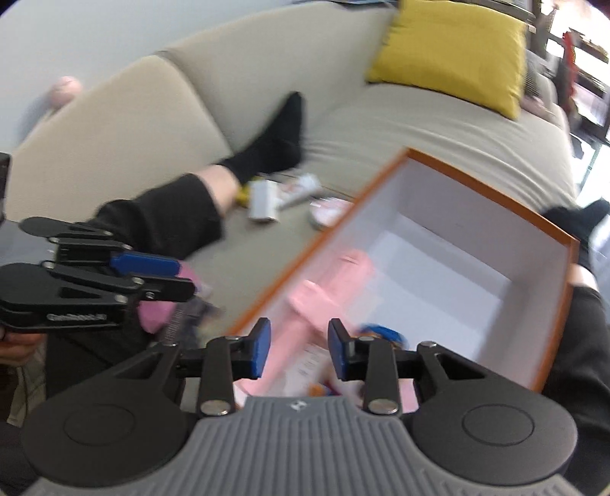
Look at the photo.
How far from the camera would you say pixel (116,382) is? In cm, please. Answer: 5.8 cm
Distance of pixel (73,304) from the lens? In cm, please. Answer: 11.1 cm
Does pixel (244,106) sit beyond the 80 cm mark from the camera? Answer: no
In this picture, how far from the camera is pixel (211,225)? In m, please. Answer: 0.393 m
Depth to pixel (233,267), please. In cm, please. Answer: 37.8 cm
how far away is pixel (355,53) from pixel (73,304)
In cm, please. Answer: 84.4 cm
